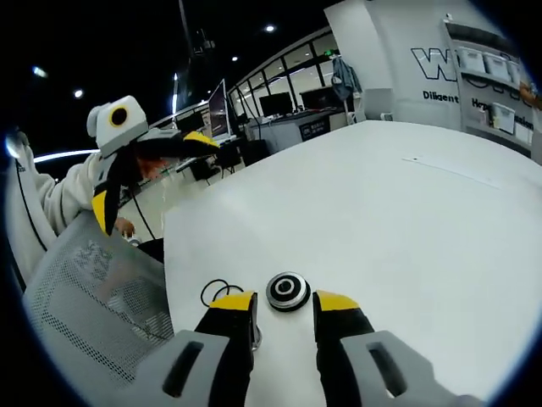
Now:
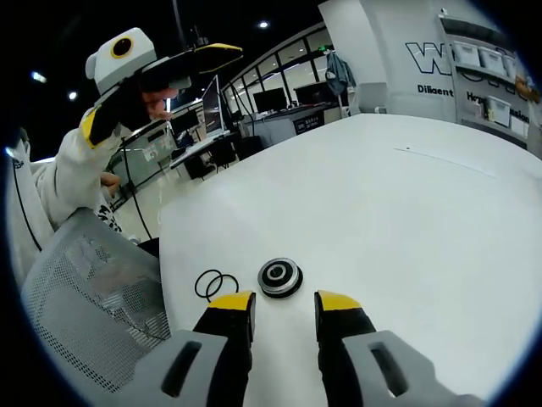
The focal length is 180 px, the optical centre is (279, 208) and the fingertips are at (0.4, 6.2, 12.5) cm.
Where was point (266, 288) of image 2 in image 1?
[274, 302]
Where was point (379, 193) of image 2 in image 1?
[386, 206]
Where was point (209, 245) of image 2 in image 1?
[215, 252]
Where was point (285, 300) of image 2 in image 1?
[293, 314]
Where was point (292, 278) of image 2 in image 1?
[300, 293]
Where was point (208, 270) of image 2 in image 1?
[215, 279]
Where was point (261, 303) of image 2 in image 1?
[268, 315]
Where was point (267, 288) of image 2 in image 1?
[275, 302]
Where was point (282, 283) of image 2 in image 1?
[290, 298]
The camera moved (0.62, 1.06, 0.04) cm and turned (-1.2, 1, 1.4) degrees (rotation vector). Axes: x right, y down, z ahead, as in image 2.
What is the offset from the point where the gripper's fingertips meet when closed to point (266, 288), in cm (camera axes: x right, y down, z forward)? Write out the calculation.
Same point in image 1: (274, 302)
Lens distortion: small
Corrected for the turn = (274, 302) rotated by (1.2, -1, -1.4) degrees = (273, 297)
Disparity in y = 297 - 288 = 9 px, too small to triangulate
Depth by eye ≈ 15.9 cm
Right of the camera ≈ -1.2 cm
Down from the camera ≈ 7.6 cm
Offset = (right, down, depth) - fingertips = (-1.2, 7.6, 15.9) - (0.4, 6.2, 12.5) = (-1.6, 1.4, 3.4) cm
Would closing now pinch that exact spot? no
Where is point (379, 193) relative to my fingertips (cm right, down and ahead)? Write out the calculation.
Same point in image 1: (386, 206)
Lens distortion: too large to triangulate
Depth by eye ≈ 25.2 cm
Right of the camera ≈ 15.8 cm
Down from the camera ≈ -2.4 cm
Offset = (right, down, depth) - fingertips = (15.8, -2.4, 25.2) - (0.4, 6.2, 12.5) = (15.4, -8.6, 12.7) cm
Would closing now pinch that exact spot? no
